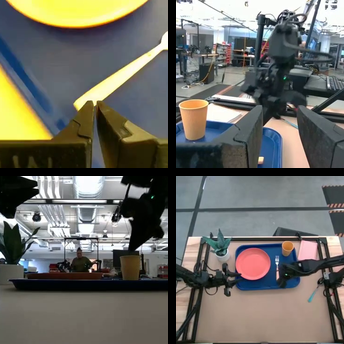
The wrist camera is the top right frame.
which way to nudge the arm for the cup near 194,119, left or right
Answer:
Going by the photo, left.
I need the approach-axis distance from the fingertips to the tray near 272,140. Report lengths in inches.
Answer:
The tray near 272,140: 13.0 inches.
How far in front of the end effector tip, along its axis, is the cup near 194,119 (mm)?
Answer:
302 millimeters in the pointing direction.
